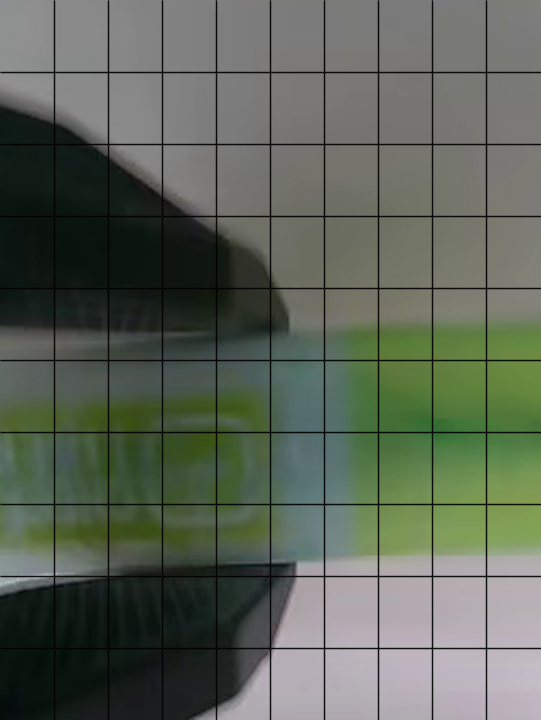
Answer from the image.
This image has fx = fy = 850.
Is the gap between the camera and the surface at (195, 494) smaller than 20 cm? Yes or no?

Yes

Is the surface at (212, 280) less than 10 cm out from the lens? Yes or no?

Yes

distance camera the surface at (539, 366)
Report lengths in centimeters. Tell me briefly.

About 8.3 cm from the camera.

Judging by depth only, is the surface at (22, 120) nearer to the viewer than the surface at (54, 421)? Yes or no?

Yes

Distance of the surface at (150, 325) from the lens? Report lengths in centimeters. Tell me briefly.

About 7.7 cm from the camera.

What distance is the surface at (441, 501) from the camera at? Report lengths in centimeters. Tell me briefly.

8.5 cm, roughly.

